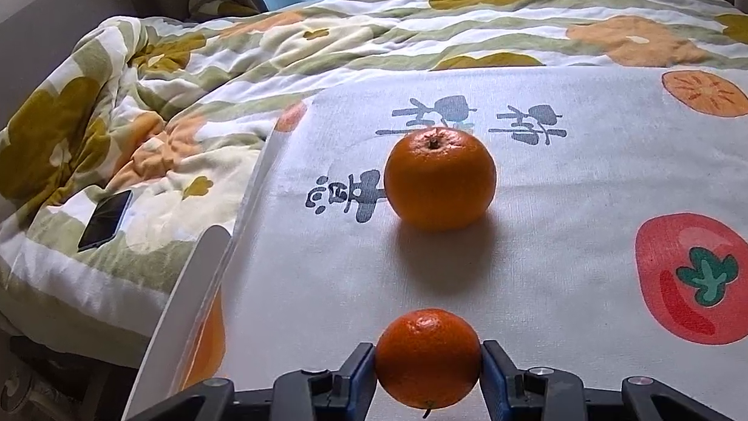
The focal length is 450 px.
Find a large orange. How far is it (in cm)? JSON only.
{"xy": [441, 179], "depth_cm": 21.7}
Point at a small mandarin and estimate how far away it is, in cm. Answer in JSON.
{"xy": [428, 358], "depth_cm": 13.2}
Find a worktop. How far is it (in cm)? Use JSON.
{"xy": [589, 170], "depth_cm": 26.1}
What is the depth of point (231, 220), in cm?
55.1
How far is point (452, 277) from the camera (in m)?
0.220
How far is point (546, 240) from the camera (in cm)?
22.8
